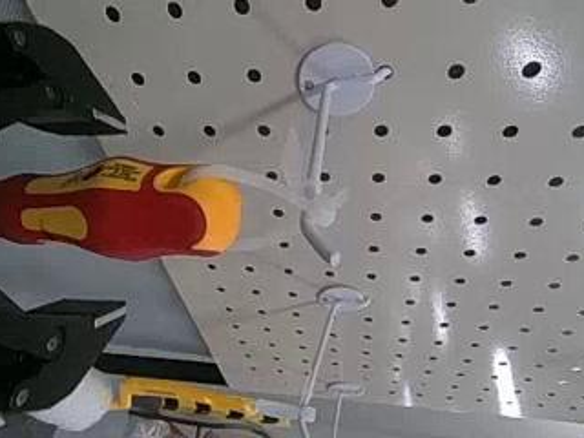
**The point at (x=528, y=150) is how far from the camera?
A) 106 mm
B) 185 mm**
B)

**Estimate the distance from the camera to the point at (x=323, y=302).
A) 1214 mm
B) 300 mm
C) 603 mm**
B)

**For this photo, is the point at (x=530, y=292) or the point at (x=449, y=203) closer to the camera?
A) the point at (x=530, y=292)
B) the point at (x=449, y=203)**
B)

**Compared with the point at (x=320, y=375), is the point at (x=544, y=265) closer to the camera?
A) No
B) Yes**
B)

